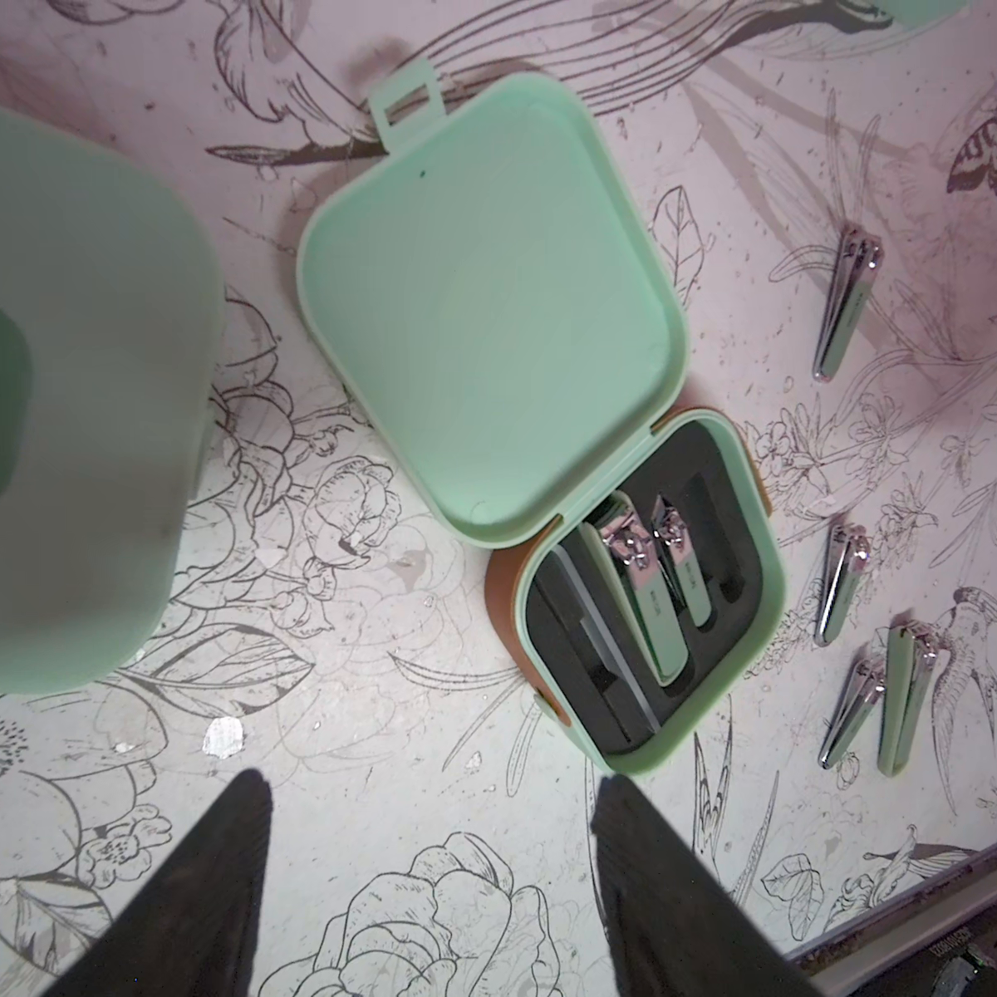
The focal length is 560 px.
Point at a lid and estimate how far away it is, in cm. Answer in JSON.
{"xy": [489, 302], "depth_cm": 17.5}
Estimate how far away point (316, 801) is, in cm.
17.9
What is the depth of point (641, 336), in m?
0.200
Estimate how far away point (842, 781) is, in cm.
30.2
